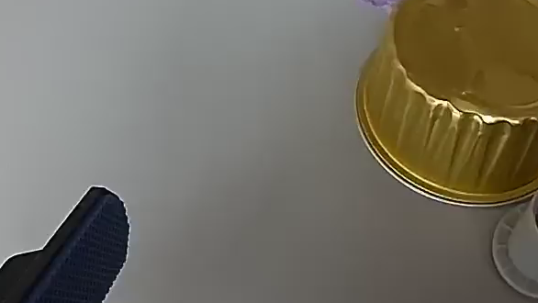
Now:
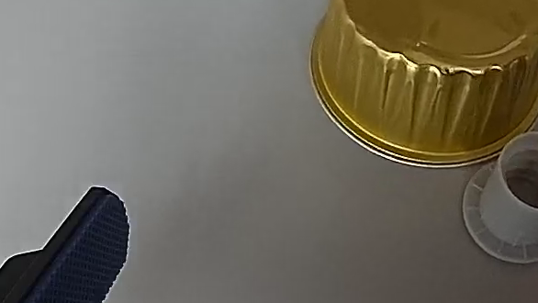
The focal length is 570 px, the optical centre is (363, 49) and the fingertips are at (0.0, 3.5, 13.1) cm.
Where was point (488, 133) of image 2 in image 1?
[520, 177]
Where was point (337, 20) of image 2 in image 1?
[387, 65]
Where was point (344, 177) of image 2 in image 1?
[382, 211]
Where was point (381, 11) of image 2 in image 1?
[430, 60]
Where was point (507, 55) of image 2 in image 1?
out of view
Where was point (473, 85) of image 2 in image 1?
[511, 134]
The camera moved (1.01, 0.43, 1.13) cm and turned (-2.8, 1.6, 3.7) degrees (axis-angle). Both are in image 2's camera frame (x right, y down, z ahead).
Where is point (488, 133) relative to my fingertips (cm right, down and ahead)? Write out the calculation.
Same point in image 1: (520, 177)
Lens distortion: too large to triangulate
Depth: about 16.7 cm
Right of the camera = (x - centre x) * depth / focal length = (488 - 363) * 16.7 / 570 = 3.7 cm
Down from the camera = (y - centre y) * depth / focal length = (133 - 49) * 16.7 / 570 = 2.5 cm
Offset = (right, down, depth) - fingertips = (3.7, 2.5, 16.7) - (0.0, 3.5, 13.1) = (3.7, -1.0, 3.6) cm
Between the fingers? no
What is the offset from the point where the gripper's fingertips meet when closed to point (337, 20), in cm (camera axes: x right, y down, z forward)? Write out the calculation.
Same point in image 1: (387, 65)
Lens distortion: small
Without the rotation = (387, 65) rotated by (2.8, -1.6, -3.7) degrees = (371, 36)
Disparity in x = 371 - 337 = 34 px
Pixels from centre = 371 - 363 = 8 px
Depth = (focal length * move right - pixels from centre * move ahead) / disparity = (570 * 1.01 - 8 * 1.13) / 34 = (575.7 - 9.04) / 34 = 566.66 / 34 = 16.7 cm
Right of the camera = (x - centre x) * depth / focal length = (337 - 363) * 16.7 / 570 = -0.8 cm
Down from the camera = (y - centre y) * depth / focal length = (20 - 49) * 16.7 / 570 = -0.8 cm
Offset = (right, down, depth) - fingertips = (-0.8, -0.8, 16.7) - (0.0, 3.5, 13.1) = (-0.8, -4.3, 3.6) cm
Between the fingers? no
